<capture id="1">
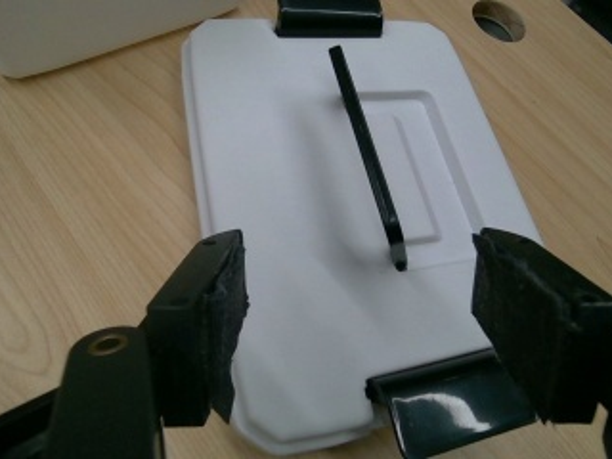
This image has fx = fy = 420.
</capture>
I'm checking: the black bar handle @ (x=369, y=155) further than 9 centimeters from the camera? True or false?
true
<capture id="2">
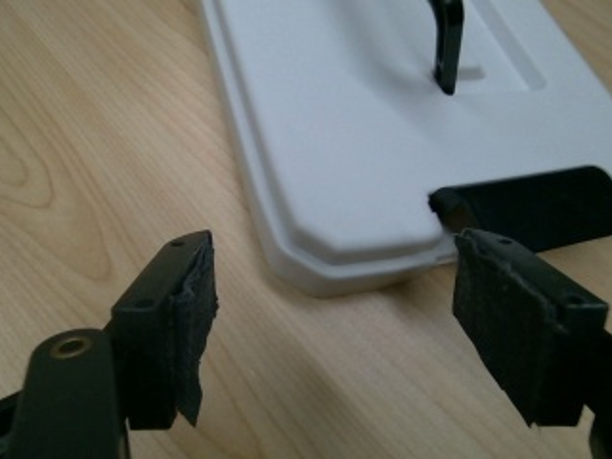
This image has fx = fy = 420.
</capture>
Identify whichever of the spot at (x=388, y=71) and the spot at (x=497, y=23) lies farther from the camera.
spot at (x=497, y=23)
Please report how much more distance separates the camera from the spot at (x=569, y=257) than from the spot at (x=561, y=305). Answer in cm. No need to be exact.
12
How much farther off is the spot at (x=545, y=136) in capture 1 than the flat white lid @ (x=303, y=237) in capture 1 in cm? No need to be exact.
10
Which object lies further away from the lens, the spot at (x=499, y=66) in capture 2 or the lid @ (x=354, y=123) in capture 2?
spot at (x=499, y=66) in capture 2
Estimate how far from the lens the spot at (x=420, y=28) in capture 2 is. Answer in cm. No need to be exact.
20
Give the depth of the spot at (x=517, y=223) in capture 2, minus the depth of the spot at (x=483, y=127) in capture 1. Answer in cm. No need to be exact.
-12
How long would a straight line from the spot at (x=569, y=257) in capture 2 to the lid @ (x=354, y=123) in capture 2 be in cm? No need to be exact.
12
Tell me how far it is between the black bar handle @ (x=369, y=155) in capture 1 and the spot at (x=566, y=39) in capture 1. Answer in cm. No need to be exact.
29
